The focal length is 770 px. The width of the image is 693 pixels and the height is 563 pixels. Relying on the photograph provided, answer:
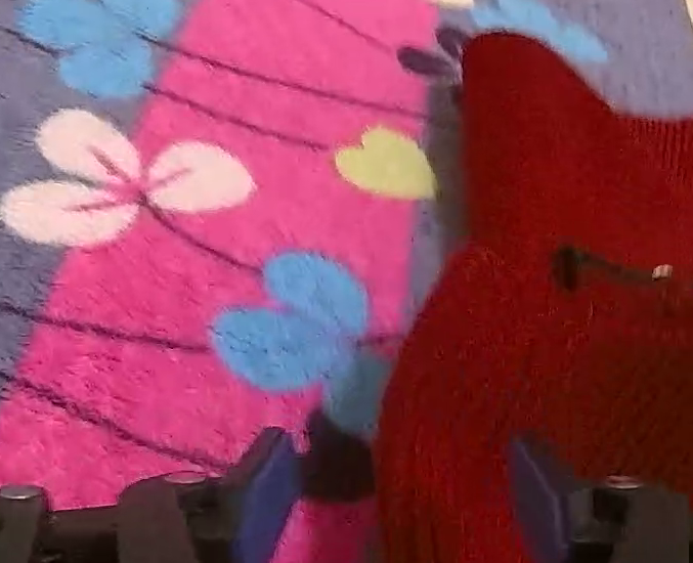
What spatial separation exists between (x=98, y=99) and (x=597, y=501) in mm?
224

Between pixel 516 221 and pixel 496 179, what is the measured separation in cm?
2.2

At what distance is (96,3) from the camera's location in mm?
284

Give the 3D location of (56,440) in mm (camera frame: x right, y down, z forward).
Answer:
(-79, 43, 193)

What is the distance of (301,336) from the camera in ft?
0.800

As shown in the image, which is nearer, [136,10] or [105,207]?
[105,207]

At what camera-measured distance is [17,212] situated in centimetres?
22.3

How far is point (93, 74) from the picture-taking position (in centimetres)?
26.5

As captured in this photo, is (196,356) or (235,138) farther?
(235,138)

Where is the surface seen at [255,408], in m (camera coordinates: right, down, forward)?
(-0.027, 0.038, 0.223)

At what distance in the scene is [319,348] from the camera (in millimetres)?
244

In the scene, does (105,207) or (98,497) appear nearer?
(98,497)

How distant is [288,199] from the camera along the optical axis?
0.891 feet

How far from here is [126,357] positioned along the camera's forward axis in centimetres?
21.5

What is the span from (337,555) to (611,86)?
0.322m

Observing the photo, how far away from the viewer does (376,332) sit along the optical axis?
256 mm

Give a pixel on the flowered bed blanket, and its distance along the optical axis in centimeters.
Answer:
(70, 38), 26.8 centimeters

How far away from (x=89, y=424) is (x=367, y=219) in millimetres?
130
